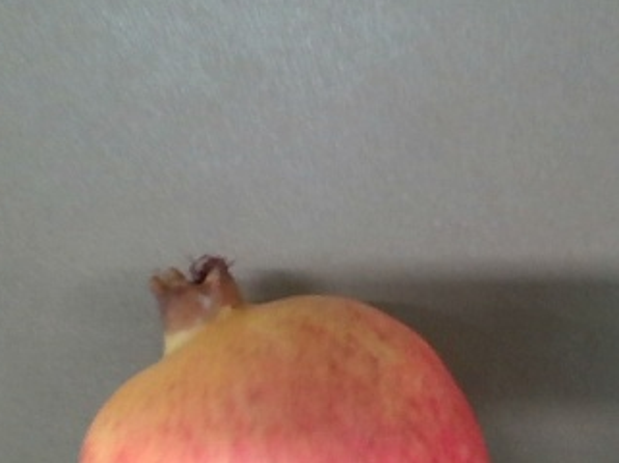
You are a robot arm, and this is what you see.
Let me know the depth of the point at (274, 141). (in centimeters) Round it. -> 17 cm
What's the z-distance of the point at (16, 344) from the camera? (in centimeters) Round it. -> 18 cm
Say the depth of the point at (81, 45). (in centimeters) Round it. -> 17 cm
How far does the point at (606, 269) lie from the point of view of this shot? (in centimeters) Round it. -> 16 cm
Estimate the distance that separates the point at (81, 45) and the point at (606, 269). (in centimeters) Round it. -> 13 cm
